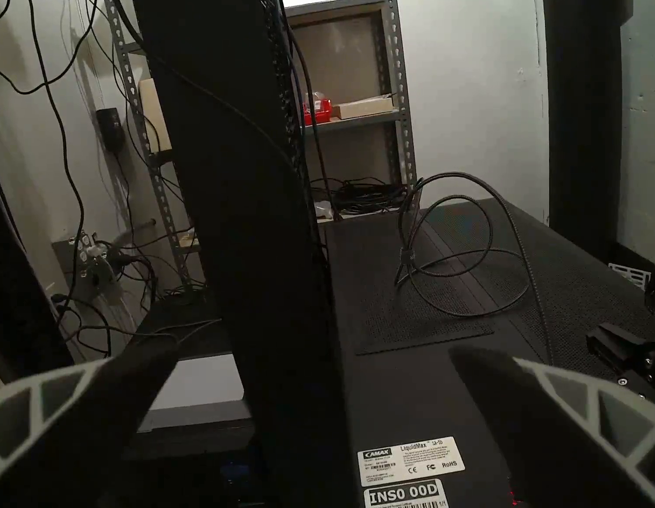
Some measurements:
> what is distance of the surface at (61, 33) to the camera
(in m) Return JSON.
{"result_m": 1.36}
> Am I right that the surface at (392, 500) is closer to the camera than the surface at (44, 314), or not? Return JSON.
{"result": true}
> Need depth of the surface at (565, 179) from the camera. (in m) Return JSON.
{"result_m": 1.65}
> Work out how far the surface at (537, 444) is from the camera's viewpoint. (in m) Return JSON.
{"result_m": 0.08}
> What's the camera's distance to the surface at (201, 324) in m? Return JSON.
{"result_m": 1.26}
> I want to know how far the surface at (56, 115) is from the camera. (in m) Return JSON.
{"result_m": 1.31}
